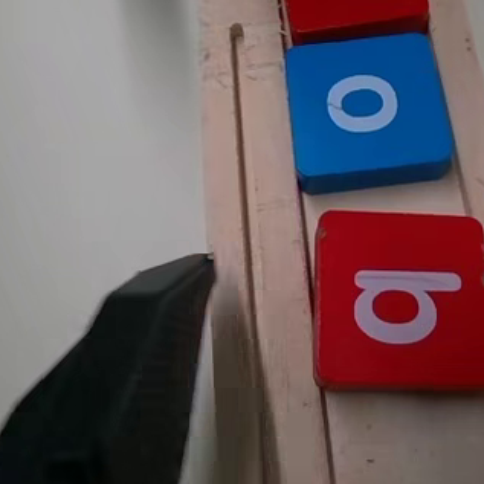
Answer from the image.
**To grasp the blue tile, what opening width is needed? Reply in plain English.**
About 2.8 cm, judging by the image.

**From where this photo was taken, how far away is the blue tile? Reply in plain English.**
Depth: 10.8 cm.

